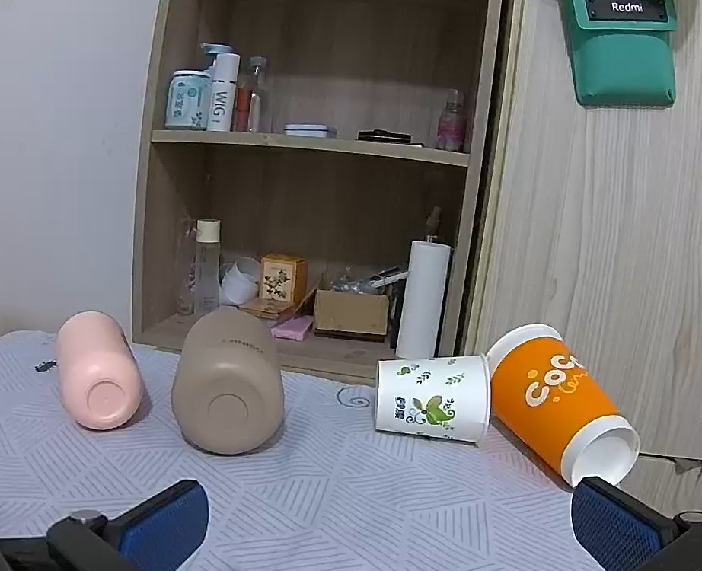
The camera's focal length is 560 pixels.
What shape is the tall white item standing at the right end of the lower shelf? It's a tall upright cylinder.
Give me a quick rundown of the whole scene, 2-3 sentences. Four cups or bottles lie on their sides in a row on a light patterned cloth, with two blue-padded gripper fingers at the bottom corners. Behind them is an open wooden shelf unit holding bottles, small boxes and other odds and ends. A green case with a dark panel hangs on the pale wood surface at the upper right.
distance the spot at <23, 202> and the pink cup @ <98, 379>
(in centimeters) 111.1
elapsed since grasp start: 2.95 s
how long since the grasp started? 2.95 s
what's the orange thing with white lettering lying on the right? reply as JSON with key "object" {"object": "cup"}
